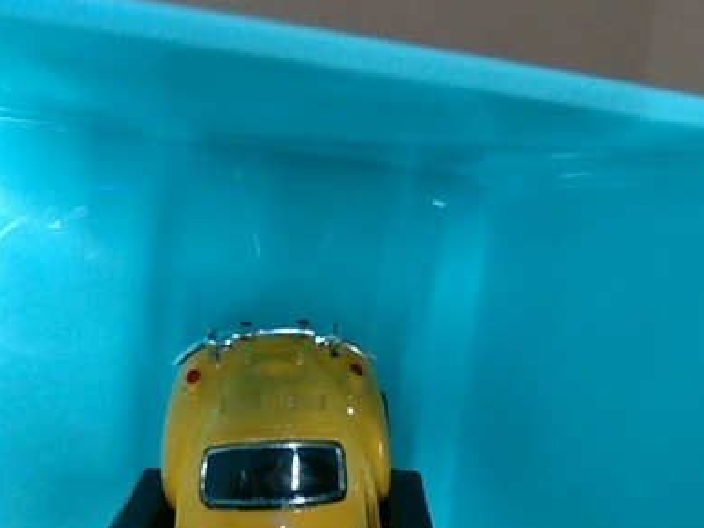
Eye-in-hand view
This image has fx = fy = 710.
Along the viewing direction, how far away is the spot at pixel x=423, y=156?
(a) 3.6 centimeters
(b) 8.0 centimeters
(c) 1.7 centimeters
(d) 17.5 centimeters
d
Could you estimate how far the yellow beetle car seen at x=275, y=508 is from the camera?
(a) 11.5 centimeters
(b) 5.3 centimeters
a
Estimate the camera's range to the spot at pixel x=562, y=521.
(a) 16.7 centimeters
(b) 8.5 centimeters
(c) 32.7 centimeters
a
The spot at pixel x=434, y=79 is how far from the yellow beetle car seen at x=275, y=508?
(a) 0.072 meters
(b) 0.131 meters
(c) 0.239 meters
a
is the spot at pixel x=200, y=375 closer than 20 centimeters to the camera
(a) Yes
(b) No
a
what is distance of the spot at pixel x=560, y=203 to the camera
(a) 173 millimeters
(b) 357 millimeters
a
